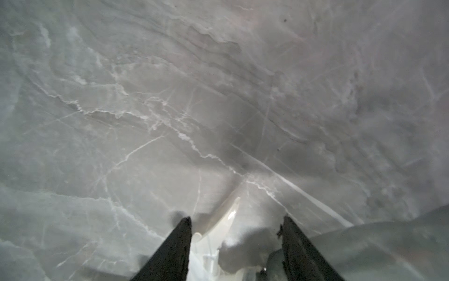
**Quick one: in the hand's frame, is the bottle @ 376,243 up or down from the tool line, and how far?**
Go 4.0 centimetres down.

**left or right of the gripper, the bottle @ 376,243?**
The answer is right.

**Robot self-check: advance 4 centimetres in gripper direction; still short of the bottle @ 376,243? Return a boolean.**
False

